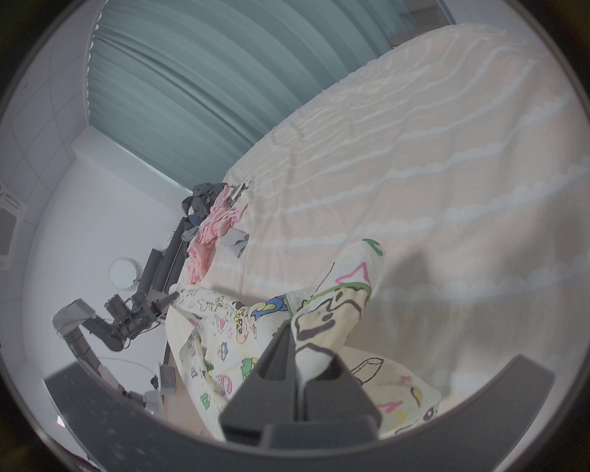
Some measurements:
**Question:** Between pixel (388, 103) and pixel (267, 123), what's closest to the camera?
**Answer:** pixel (388, 103)

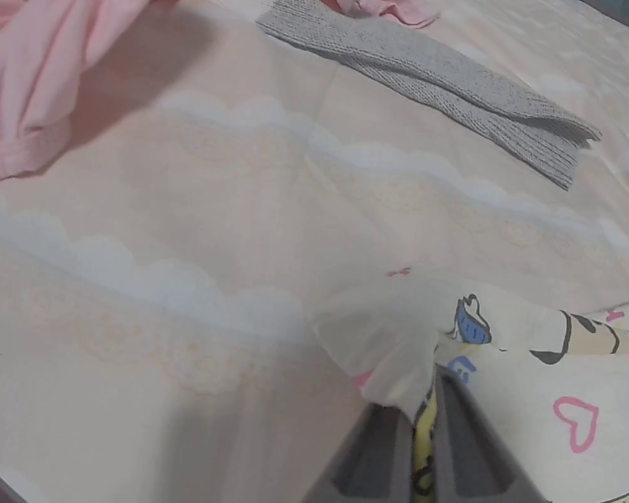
**Question:** Between pixel (289, 307) and pixel (168, 9), what's closest to the camera?
**Answer:** pixel (289, 307)

